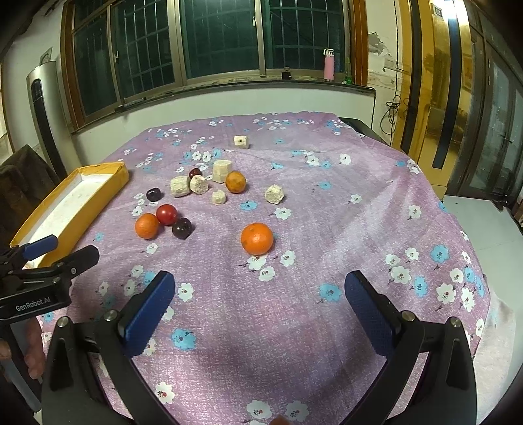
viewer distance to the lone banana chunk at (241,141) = 41 centimeters
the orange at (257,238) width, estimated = 3 centimeters
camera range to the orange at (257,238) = 20 centimeters
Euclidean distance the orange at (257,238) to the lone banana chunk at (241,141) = 28 centimeters
